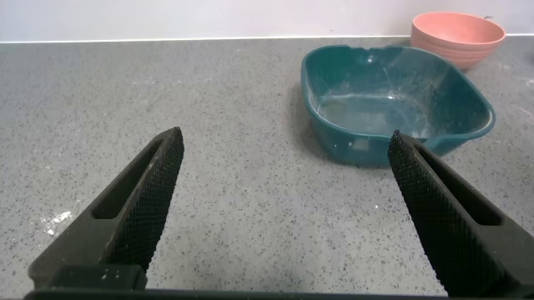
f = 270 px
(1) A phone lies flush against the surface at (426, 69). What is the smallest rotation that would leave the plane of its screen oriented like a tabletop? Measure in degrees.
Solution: About 70°.
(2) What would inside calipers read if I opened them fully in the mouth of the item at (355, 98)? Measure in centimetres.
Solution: About 21 centimetres.
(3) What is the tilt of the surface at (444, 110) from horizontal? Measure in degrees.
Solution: About 75°.
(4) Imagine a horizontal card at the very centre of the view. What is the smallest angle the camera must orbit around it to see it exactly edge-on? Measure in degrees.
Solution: About 46°.
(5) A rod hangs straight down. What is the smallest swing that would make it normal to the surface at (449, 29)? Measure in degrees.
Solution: About 53°.
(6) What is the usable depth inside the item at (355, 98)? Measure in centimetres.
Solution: About 7 centimetres.
